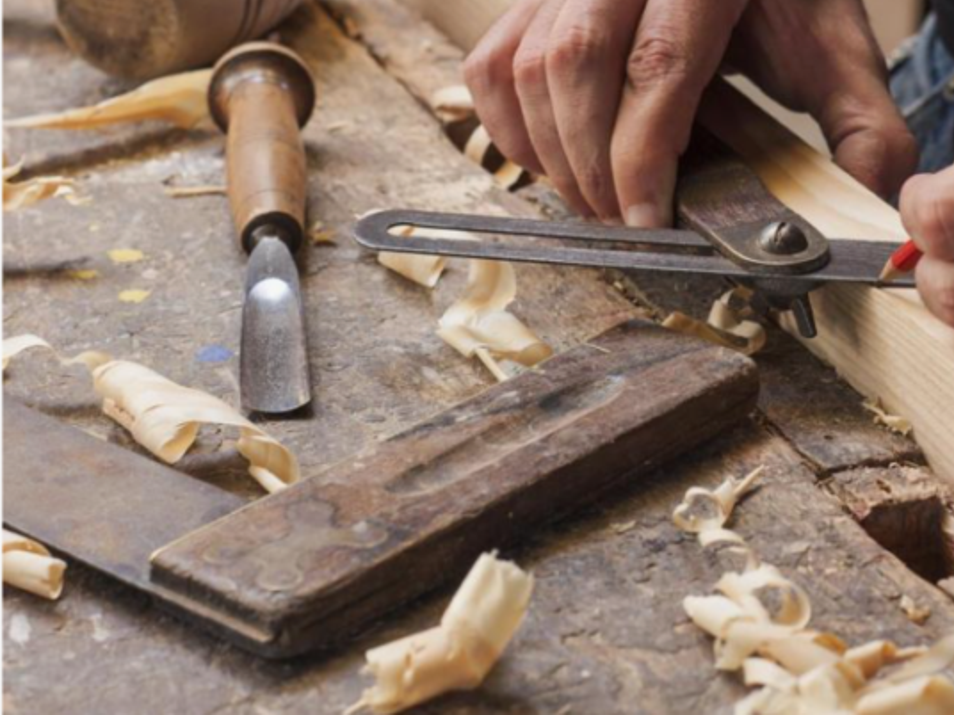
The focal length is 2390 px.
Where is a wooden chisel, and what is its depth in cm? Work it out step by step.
Location: (269, 214)
Opposite edges: (258, 43), (276, 413)
Size in the image = sqrt((276 - 258)^2 + (413 - 43)^2) = 370 px
Real size: about 12.1 cm
Distance from the camera = focal length * real size / size in the image = 2390 * 12.1 / 370 = 78.2 cm
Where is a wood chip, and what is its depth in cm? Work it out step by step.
Location: (182, 418)
Opposite edges: (77, 358), (298, 473)
Size in the image = sqrt((298 - 77)^2 + (473 - 358)^2) = 249 px
Real size: about 7.0 cm
Distance from the camera = focal length * real size / size in the image = 2390 * 7.0 / 249 = 67.2 cm
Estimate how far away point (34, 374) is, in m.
0.710
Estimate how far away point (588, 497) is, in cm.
65.4
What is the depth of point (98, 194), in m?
0.823
